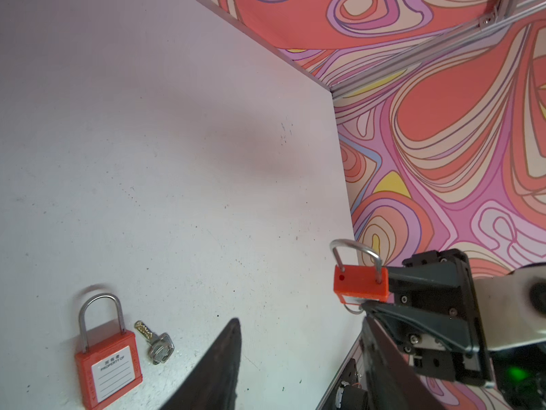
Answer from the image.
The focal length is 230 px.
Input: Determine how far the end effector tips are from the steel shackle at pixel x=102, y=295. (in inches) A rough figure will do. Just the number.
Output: 9
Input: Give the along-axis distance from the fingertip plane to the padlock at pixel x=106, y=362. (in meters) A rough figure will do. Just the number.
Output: 0.06
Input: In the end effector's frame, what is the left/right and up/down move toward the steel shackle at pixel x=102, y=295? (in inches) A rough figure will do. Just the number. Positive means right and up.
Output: [-7, -3]
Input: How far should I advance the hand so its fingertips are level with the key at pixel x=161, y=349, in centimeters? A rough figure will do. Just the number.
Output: 10
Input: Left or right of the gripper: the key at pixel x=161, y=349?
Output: left
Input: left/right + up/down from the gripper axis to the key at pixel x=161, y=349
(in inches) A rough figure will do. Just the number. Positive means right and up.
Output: [-6, -6]
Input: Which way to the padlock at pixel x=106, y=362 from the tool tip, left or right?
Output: left
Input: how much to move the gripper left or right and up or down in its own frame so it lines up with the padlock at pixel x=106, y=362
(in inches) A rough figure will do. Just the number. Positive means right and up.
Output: [-7, -5]
